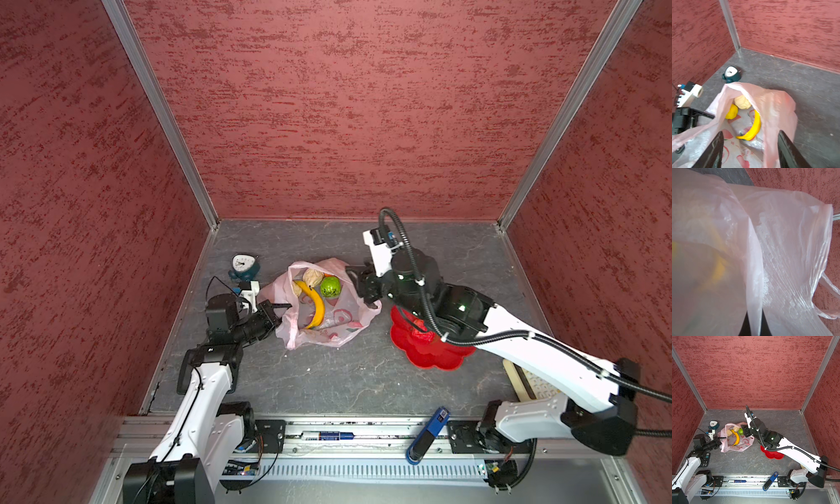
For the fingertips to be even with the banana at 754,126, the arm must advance 22.0 centimeters.
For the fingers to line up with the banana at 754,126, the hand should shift 2.6 centimeters right.
